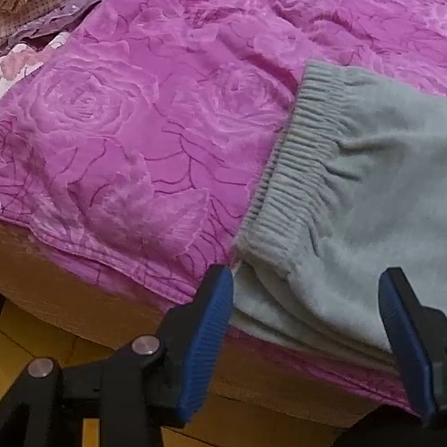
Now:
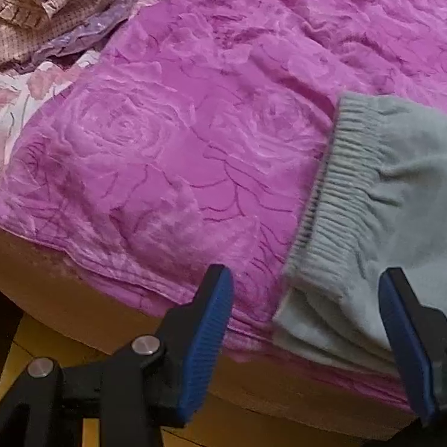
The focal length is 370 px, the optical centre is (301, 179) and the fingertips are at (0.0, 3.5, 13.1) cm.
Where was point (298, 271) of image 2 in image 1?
[247, 245]
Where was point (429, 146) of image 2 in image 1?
[395, 121]
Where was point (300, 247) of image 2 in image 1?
[250, 220]
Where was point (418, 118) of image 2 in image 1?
[385, 92]
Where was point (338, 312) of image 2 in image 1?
[286, 289]
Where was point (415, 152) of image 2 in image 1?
[379, 126]
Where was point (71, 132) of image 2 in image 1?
[36, 110]
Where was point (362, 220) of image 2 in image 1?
[318, 193]
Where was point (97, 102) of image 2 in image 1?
[62, 80]
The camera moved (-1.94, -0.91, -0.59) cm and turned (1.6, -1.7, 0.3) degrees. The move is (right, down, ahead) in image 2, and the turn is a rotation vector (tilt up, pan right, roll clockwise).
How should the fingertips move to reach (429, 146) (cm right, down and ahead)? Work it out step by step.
Same point in image 1: (395, 121)
Lens distortion: too large to triangulate
Depth by eye ≈ 19.7 cm
Right of the camera ≈ 7.1 cm
Down from the camera ≈ -1.8 cm
Offset = (right, down, depth) − fingertips = (7.1, -1.8, 19.7) − (0.0, 3.5, 13.1) = (7.1, -5.3, 6.6) cm
Between the fingers? no
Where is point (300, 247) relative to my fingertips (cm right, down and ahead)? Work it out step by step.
Same point in image 1: (250, 220)
Lens distortion: small
Corrected for the turn = (250, 220) rotated by (-1.6, 1.7, -0.3) degrees = (261, 231)
Shift in x = 261 − 300 = -39 px
Pixels from centre = 261 − 301 = -40 px
Depth = (focal length × move right − pixels from centre × move ahead) / shift = (370 × (-1.94) − (-40) × (-0.59)) / (-39) = (-717.8 − 23.6) / (-39) = -741.4 / (-39) = 19.0 cm
Right of the camera = (x − centre x) × depth / focal length = (300 − 301) × 19.0 / 370 = -0.1 cm
Down from the camera = (y − centre y) × depth / focal length = (247 − 179) × 19.0 / 370 = 3.5 cm
Offset = (right, down, depth) − fingertips = (-0.1, 3.5, 19.0) − (0.0, 3.5, 13.1) = (-0.1, 0.0, 5.9) cm
Between the fingers? no
